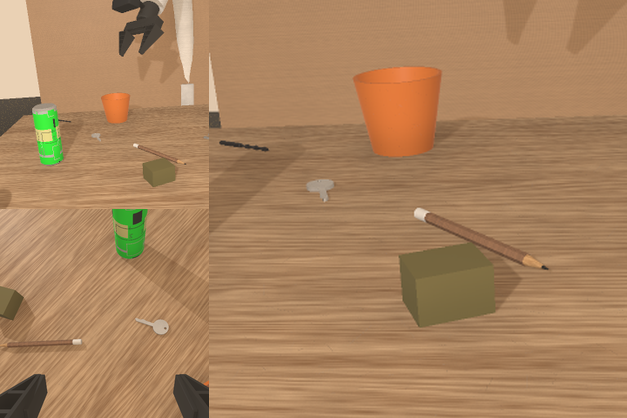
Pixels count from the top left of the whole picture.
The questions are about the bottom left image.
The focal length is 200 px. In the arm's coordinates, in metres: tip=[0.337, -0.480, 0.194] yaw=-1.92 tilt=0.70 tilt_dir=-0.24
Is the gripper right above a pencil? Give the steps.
Pencil: pixel (42, 343)
Spot straight below the gripper: (123, 384)
Offset right in the image ≈ -0.132 m
Offset up in the image ≈ 0.066 m
Image right, in the arm's axes = (cos(yaw), sin(yaw)) = (cos(-1.92), sin(-1.92)) = (-0.342, -0.940)
Image up, in the arm's axes = (-sin(yaw), cos(yaw)) = (0.940, -0.342)
Move = offset right · image right + offset up · image up = -0.132 · (-0.342, -0.940) + 0.066 · (0.940, -0.342) = (0.107, 0.102) m
New position = tip + move = (0.337, -0.480) + (0.107, 0.102) = (0.444, -0.378) m
Distance to move = √(0.107² + 0.102²) = 0.148 m
Lined up (within 0.02 m)? 0.148 ≥ 0.02, so no
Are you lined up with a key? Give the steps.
Key: pixel (156, 325)
Spot straight below the gripper: (123, 384)
Offset right in the image ≈ 0.056 m
Offset up in the image ≈ 0.091 m
Image right, in the arm's axes = (cos(yaw), sin(yaw)) = (cos(-1.92), sin(-1.92)) = (-0.342, -0.940)
Image up, in the arm's axes = (-sin(yaw), cos(yaw)) = (0.940, -0.342)
Move = offset right · image right + offset up · image up = 0.056 · (-0.342, -0.940) + 0.091 · (0.940, -0.342) = (0.066, -0.084) m
New position = tip + move = (0.337, -0.480) + (0.066, -0.084) = (0.403, -0.564) m
Distance to move = √(0.066² + (-0.084)²) = 0.107 m
Lined up (within 0.02 m)? 0.107 ≥ 0.02, so no
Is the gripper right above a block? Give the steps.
Block: pixel (4, 302)
Spot straight below the gripper: (123, 384)
Offset right in the image ≈ -0.198 m
Offset up in the image ≈ 0.132 m
Image right, in the arm's axes = (cos(yaw), sin(yaw)) = (cos(-1.92), sin(-1.92)) = (-0.342, -0.940)
Image up, in the arm's axes = (-sin(yaw), cos(yaw)) = (0.940, -0.342)
Move = offset right · image right + offset up · image up = -0.198 · (-0.342, -0.940) + 0.132 · (0.940, -0.342) = (0.192, 0.141) m
New position = tip + move = (0.337, -0.480) + (0.192, 0.141) = (0.529, -0.339) m
Distance to move = √(0.192² + 0.141²) = 0.238 m
Lined up (within 0.02 m)? 0.238 ≥ 0.02, so no
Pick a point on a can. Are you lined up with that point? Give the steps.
Can: pixel (130, 231)
Spot straight below the gripper: (123, 384)
Offset right in the image ≈ 0.019 m
Offset up in the image ≈ 0.222 m
Image right, in the arm's axes = (cos(yaw), sin(yaw)) = (cos(-1.92), sin(-1.92)) = (-0.342, -0.940)
Image up, in the arm's axes = (-sin(yaw), cos(yaw)) = (0.940, -0.342)
Move = offset right · image right + offset up · image up = 0.019 · (-0.342, -0.940) + 0.222 · (0.940, -0.342) = (0.202, -0.094) m
New position = tip + move = (0.337, -0.480) + (0.202, -0.094) = (0.539, -0.574) m
Distance to move = √(0.202² + (-0.094)²) = 0.223 m
Lined up (within 0.02 m)? 0.223 ≥ 0.02, so no
